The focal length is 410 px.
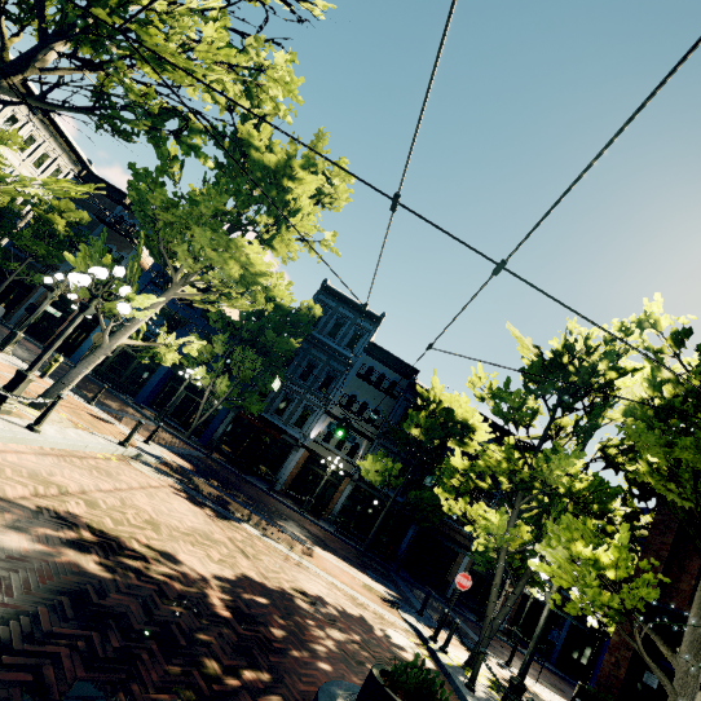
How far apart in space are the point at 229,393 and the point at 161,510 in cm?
1699

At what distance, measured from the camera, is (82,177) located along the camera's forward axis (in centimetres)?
3247

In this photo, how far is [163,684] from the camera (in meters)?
3.74

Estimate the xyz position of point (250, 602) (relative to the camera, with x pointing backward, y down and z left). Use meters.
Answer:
(-6.77, 4.21, 1.66)

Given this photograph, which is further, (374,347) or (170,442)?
(374,347)

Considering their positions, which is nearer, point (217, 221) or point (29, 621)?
point (29, 621)

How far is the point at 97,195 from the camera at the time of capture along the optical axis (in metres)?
32.4

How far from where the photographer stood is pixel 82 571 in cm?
486

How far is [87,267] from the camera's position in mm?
11671

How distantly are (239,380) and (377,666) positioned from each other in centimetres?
2207

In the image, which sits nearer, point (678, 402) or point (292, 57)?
point (678, 402)

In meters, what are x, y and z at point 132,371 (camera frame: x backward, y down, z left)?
(-28.57, 1.53, 14.49)

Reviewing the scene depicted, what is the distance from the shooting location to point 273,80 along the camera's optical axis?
7898 millimetres

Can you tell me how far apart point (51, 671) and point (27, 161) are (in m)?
39.3

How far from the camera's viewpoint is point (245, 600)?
22.0 feet

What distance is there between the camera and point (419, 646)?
10.3m

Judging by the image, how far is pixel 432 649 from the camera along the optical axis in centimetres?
1015

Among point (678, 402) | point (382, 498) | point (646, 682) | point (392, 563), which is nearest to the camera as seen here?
point (678, 402)

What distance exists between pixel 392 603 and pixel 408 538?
537 inches

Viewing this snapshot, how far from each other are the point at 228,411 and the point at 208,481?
12.7 metres

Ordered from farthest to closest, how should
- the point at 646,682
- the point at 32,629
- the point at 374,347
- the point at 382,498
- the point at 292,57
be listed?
1. the point at 374,347
2. the point at 382,498
3. the point at 646,682
4. the point at 292,57
5. the point at 32,629

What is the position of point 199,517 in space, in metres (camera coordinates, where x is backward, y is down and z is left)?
(-10.02, 4.08, 3.63)

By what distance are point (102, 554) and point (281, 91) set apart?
831 centimetres
